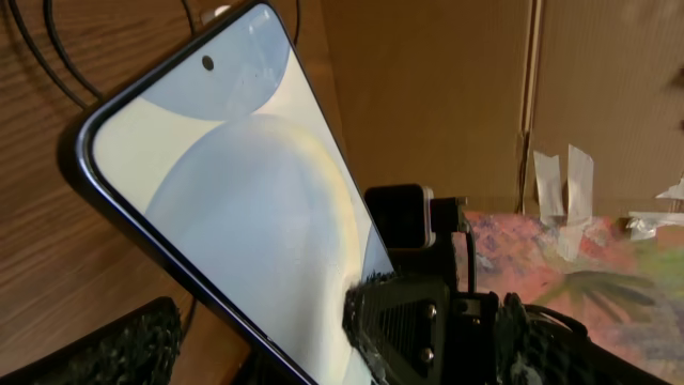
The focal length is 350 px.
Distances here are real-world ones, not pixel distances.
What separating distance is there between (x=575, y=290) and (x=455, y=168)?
502 millimetres

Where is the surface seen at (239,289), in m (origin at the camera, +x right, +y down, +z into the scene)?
(-0.025, 0.024, 0.085)

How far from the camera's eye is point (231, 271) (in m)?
0.083

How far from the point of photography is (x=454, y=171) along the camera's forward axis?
88.2cm

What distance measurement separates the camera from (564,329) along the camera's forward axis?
7.3 cm

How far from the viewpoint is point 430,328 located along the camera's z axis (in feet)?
0.578

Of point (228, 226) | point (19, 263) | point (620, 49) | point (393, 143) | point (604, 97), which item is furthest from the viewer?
point (393, 143)

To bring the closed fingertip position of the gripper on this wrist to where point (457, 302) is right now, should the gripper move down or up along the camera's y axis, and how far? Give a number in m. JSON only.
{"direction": "down", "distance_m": 0.030}

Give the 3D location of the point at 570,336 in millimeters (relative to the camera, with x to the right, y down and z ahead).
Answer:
(47, 29, 71)

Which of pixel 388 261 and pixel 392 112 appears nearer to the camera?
pixel 388 261

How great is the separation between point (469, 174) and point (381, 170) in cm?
22.9

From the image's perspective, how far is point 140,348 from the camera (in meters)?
0.078

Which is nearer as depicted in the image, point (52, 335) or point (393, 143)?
point (52, 335)

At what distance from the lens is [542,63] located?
0.701 m

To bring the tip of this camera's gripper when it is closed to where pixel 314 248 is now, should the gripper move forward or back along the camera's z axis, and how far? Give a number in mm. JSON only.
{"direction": "forward", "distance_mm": 20}

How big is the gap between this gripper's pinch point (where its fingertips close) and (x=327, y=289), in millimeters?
26

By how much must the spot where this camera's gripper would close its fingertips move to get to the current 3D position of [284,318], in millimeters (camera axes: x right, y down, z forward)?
(-16, 2, 5)

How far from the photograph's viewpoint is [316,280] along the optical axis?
0.378 ft

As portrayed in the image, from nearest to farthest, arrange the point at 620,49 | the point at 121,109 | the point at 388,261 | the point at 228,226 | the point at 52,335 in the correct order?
the point at 121,109 → the point at 228,226 → the point at 388,261 → the point at 52,335 → the point at 620,49

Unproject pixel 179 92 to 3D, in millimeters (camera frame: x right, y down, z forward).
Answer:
(-34, -21, 71)

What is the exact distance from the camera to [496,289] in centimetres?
104.1

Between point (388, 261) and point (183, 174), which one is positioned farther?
point (388, 261)

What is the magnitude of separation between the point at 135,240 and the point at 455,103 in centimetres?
81.7

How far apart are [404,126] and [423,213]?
676mm

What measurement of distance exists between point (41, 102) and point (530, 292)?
113.9cm

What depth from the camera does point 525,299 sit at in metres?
1.028

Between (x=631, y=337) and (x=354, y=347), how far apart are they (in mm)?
1230
